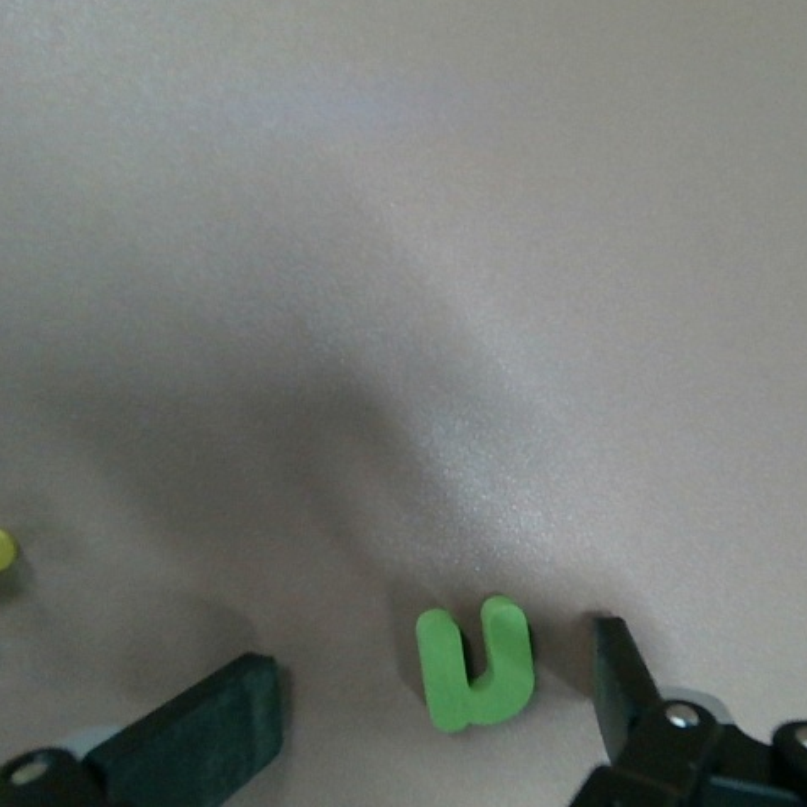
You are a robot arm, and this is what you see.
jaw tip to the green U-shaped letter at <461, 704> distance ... 31 mm
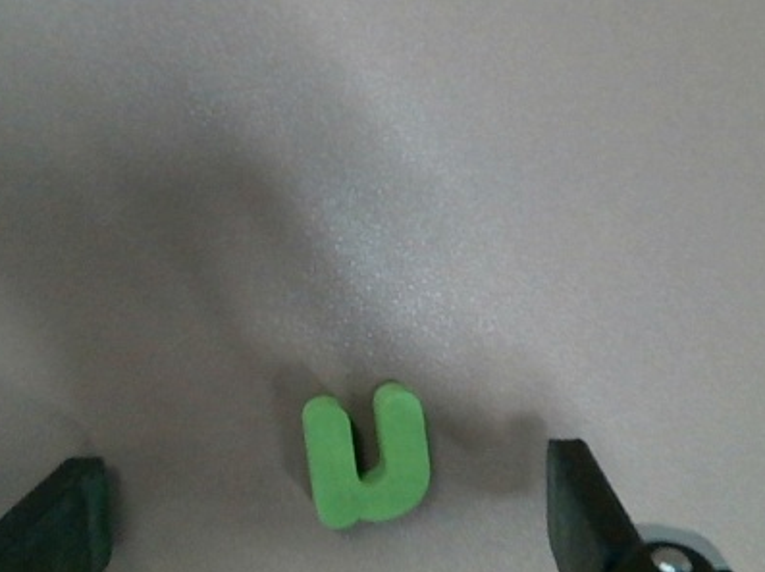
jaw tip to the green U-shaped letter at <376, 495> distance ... 24 mm
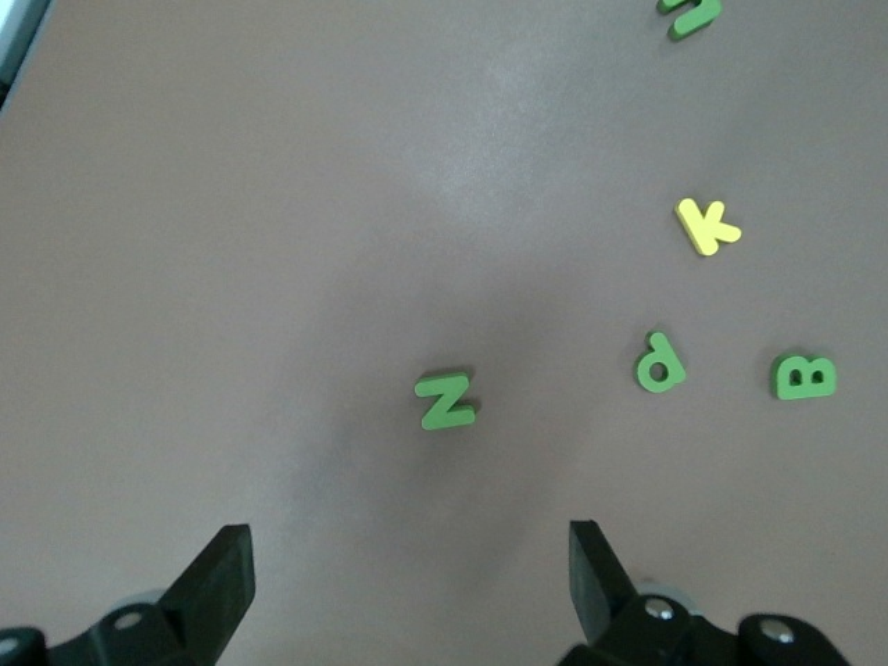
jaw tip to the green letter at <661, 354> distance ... 194 mm
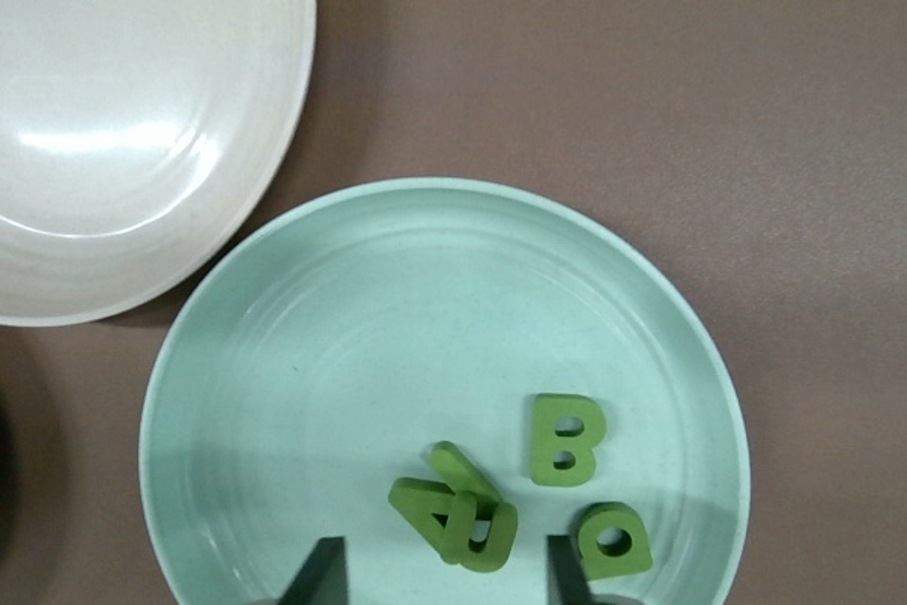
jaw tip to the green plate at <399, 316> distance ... 83 mm
